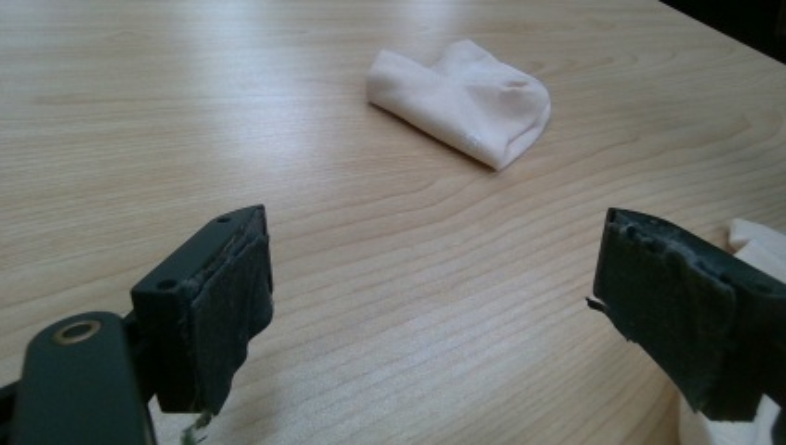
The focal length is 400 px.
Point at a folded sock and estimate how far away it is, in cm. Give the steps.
Pixel: (464, 102)
Endpoints: (383, 51), (538, 135)
Apparent size = √((538 - 383)² + (135 - 51)²) = 176 px
True size ≈ 9.7 cm
Depth = focal length · true size / apparent size = 400 · 9.7 / 176 = 22.0 cm
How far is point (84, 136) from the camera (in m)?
0.161
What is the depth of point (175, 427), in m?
0.089
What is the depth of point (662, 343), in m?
0.077
